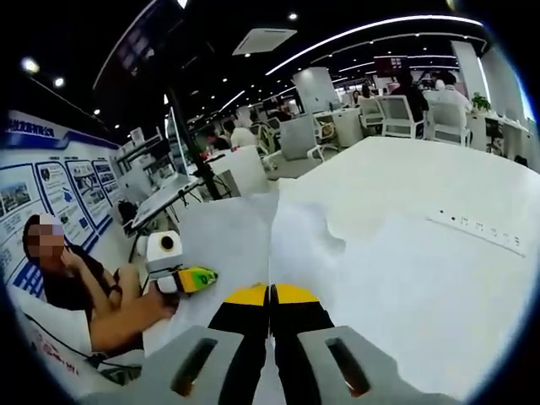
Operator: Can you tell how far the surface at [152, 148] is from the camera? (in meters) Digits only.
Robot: 3.724
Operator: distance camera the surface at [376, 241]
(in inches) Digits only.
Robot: 10.4
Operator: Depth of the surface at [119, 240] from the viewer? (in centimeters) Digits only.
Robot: 210.8
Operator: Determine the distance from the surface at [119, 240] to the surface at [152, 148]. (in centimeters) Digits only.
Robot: 269.9
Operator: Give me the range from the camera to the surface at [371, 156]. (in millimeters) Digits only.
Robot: 586
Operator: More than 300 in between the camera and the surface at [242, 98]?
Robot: nope
